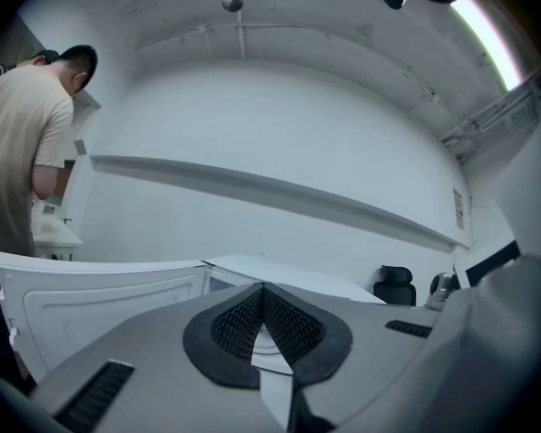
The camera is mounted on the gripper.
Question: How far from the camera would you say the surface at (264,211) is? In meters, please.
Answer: ~1.006m

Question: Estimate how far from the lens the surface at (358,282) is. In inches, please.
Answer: ~37.9in

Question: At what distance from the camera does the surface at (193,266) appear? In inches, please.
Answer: ~10.1in

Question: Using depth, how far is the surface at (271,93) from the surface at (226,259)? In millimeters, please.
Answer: ~1410mm

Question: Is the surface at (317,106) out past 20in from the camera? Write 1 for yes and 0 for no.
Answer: 1

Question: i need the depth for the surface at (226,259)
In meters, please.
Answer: ~0.414m

